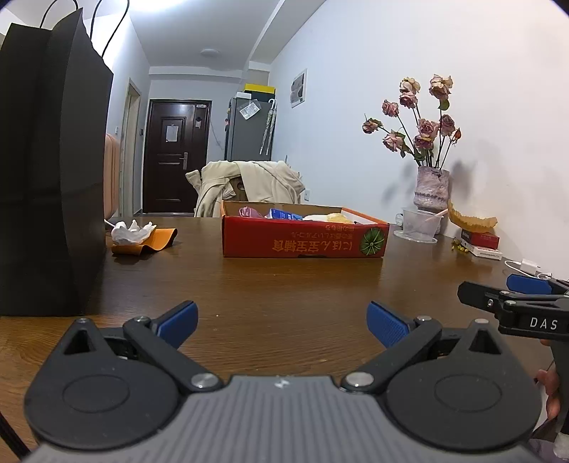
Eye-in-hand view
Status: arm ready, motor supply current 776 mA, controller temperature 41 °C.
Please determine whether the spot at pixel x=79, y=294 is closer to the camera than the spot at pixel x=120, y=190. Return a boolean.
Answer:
true
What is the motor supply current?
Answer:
The motor supply current is 776 mA.
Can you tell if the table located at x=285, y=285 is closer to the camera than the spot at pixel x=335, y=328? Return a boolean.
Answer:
false
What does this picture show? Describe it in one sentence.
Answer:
A black gripper with blue-tipped fingers reaches over a brown wooden surface with a red box of items and a vase of pinkish flowers, in a white-walled room with a dark door at the back.
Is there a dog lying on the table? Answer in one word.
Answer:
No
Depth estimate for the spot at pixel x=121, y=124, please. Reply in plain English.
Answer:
The camera is 9.1ft from the spot at pixel x=121, y=124.
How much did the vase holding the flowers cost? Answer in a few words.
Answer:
Can't tell from the photo.
